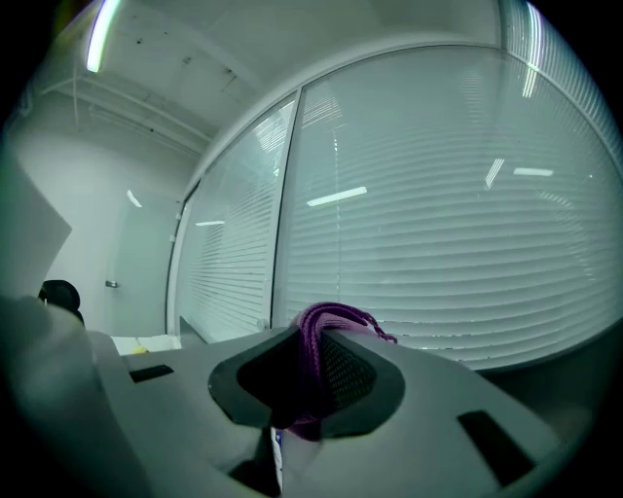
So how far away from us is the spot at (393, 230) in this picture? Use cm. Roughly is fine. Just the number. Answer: 23
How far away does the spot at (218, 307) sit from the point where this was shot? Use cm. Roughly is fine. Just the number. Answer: 49
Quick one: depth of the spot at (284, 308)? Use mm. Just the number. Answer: 321
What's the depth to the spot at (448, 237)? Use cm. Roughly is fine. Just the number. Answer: 18
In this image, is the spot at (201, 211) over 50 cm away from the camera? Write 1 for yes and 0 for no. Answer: 1
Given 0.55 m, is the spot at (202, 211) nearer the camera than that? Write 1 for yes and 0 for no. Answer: 0
